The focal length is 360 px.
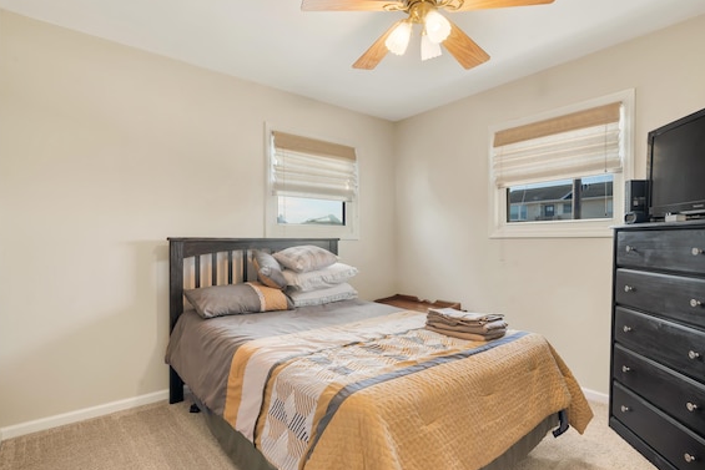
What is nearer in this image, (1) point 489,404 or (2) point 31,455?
(1) point 489,404

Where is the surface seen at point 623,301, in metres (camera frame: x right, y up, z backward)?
(1.58, -0.39, -2.11)

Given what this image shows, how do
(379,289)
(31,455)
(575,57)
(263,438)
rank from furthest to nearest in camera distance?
(379,289)
(575,57)
(31,455)
(263,438)

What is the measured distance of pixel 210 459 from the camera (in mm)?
1904

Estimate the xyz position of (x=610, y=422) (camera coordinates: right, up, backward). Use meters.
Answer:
(1.59, -1.15, -2.20)

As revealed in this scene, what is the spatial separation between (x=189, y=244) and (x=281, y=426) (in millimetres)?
1730

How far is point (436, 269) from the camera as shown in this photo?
3.74 meters

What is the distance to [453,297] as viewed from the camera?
3.55m

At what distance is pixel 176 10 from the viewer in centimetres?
216

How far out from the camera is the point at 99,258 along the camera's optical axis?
2.39 m

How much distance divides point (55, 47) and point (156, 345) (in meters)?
2.09

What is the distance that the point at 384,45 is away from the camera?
2.03 m

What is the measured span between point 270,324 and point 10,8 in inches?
96.1

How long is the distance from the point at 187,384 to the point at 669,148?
10.4ft

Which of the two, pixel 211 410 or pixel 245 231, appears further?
pixel 245 231

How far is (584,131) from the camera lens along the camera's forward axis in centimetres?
275

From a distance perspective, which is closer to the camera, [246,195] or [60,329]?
[60,329]

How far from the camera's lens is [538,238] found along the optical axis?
2.98 metres

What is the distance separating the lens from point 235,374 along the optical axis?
173 centimetres

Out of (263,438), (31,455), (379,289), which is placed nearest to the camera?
(263,438)

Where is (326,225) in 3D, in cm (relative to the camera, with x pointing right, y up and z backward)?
(-27, 10, -369)

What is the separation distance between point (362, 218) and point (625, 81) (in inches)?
95.6

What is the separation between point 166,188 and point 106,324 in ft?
3.40
